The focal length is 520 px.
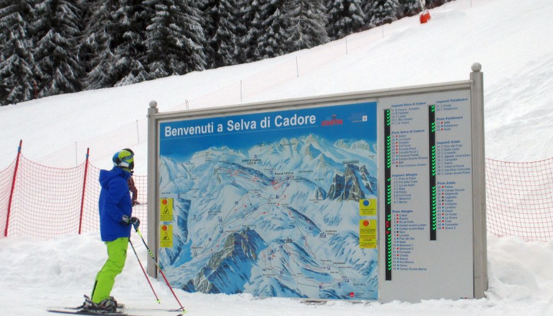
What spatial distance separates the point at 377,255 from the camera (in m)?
6.05

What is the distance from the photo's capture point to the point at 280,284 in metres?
6.52

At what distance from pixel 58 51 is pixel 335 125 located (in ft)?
109

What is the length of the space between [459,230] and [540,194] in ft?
11.5

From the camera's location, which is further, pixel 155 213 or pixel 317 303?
pixel 155 213

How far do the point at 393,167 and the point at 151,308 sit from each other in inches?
130

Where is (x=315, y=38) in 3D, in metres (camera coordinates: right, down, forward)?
(2.68, -8.19, 35.71)

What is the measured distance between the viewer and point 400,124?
6.15m

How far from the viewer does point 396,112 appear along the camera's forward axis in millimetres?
6195

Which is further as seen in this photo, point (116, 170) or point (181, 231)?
point (181, 231)

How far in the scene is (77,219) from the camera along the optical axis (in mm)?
11151

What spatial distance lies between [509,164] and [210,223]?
567 centimetres

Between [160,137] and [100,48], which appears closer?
[160,137]

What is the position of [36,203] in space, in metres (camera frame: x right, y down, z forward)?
(-5.93, 1.14, 12.96)

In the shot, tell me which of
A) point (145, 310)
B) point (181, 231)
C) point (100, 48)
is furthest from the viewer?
point (100, 48)

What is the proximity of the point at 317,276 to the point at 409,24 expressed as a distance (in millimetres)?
27084

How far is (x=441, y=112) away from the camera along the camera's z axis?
598 cm

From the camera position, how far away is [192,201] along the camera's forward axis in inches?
286

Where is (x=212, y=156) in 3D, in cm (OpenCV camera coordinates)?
(-88, -2, 722)

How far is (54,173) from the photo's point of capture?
15185 millimetres

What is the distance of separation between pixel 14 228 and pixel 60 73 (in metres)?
26.4

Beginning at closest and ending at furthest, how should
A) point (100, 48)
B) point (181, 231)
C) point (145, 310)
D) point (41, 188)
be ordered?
point (145, 310) < point (181, 231) < point (41, 188) < point (100, 48)

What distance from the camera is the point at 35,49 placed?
114ft
